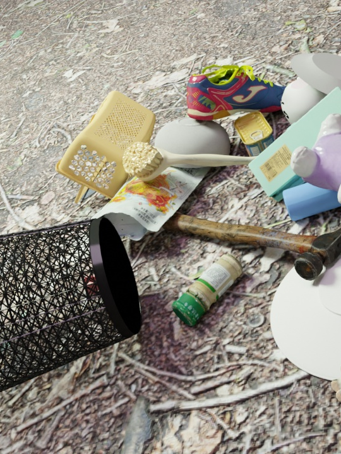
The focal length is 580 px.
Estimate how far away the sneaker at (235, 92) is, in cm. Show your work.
Opposite edges: (186, 92), (284, 92)
Real size across the view ≈ 17.6 cm
Size in the image = 284 - 186 = 98 px
Depth = focal length * real size / size in the image = 580 * 17.6 / 98 = 104.2 cm
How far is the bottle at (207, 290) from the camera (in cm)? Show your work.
Opposite edges: (235, 259), (179, 318)
Real size across the view ≈ 11.1 cm
Size in the image = sqrt((235 - 179)^2 + (318 - 259)^2) = 81 px
Depth = focal length * real size / size in the image = 580 * 11.1 / 81 = 79.5 cm
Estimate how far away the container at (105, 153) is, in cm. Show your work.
Opposite edges: (141, 104), (74, 202)
Real size across the view ≈ 22.4 cm
Size in the image = sqrt((141 - 74)^2 + (202 - 104)^2) = 119 px
Depth = focal length * real size / size in the image = 580 * 22.4 / 119 = 109.2 cm
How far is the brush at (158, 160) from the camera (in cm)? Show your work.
Opposite edges: (128, 146), (249, 163)
Real size across the view ≈ 19.9 cm
Size in the image = sqrt((249 - 128)^2 + (163 - 146)^2) = 122 px
Depth = focal length * real size / size in the image = 580 * 19.9 / 122 = 94.6 cm
